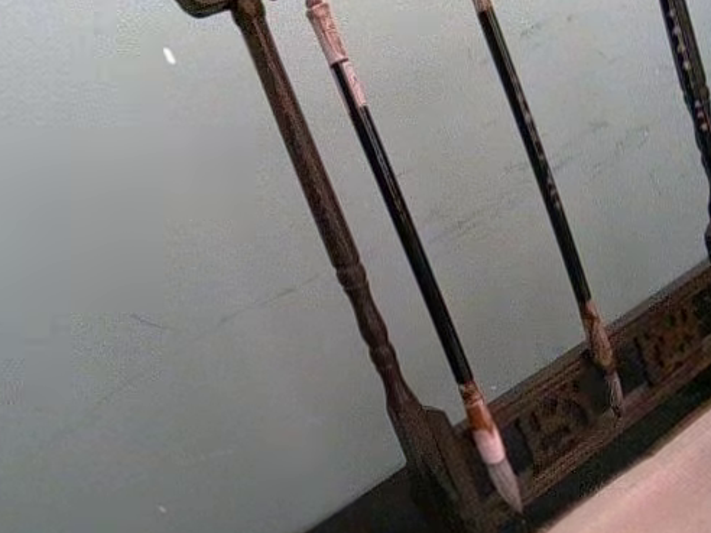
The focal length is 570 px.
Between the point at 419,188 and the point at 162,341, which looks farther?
the point at 419,188

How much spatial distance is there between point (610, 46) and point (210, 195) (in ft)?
1.210

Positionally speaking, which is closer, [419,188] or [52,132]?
[52,132]

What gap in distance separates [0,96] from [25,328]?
140 millimetres

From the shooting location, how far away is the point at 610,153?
0.499m

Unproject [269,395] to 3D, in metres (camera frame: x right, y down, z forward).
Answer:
(-0.060, 0.090, 0.398)

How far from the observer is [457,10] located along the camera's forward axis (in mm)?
445

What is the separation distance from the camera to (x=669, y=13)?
0.332 metres

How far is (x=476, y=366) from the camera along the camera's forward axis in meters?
0.455

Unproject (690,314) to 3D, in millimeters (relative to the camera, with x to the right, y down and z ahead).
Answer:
(201, 29, 342)

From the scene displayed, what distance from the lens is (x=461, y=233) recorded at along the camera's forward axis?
44.9 centimetres

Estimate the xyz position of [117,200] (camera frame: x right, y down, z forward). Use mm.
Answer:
(-152, -42, 361)

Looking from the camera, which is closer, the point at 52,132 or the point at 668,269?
the point at 52,132

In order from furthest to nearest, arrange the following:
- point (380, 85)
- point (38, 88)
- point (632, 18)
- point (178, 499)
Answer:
point (632, 18)
point (380, 85)
point (178, 499)
point (38, 88)

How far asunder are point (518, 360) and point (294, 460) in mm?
199

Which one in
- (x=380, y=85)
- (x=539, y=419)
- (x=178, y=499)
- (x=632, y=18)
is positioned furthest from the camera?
(x=632, y=18)

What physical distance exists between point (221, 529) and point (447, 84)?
365mm

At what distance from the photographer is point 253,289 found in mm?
393

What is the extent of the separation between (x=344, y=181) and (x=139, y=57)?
157 millimetres

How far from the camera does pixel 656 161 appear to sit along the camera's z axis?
0.518m

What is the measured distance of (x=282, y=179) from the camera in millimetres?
399

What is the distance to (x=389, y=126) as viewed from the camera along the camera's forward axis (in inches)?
16.79
